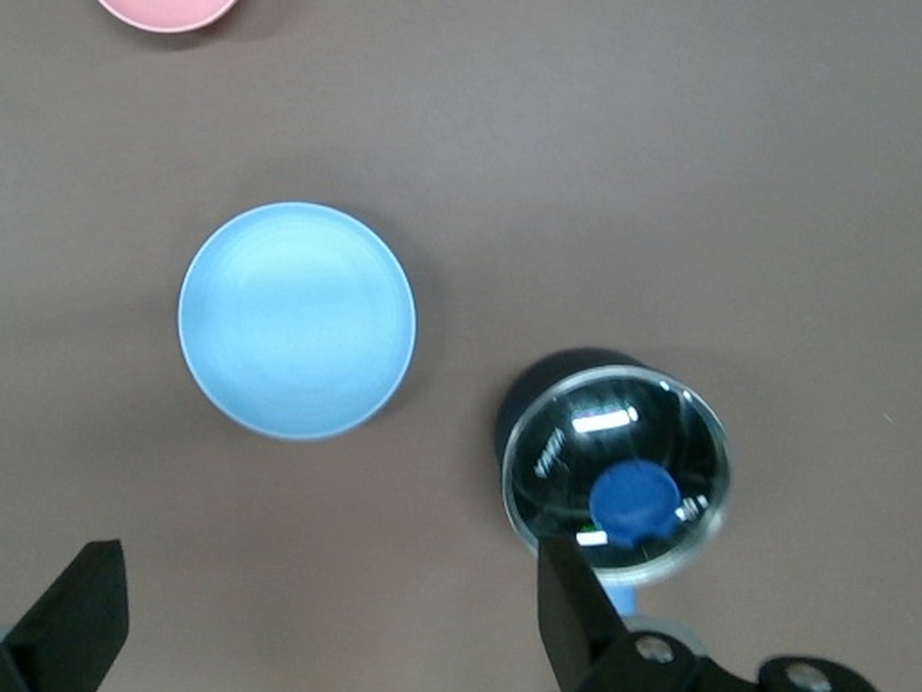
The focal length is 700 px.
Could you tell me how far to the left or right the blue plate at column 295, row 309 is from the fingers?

0.056 m to the left

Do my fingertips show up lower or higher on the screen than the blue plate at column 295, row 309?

lower

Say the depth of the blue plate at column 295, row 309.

0.602 m

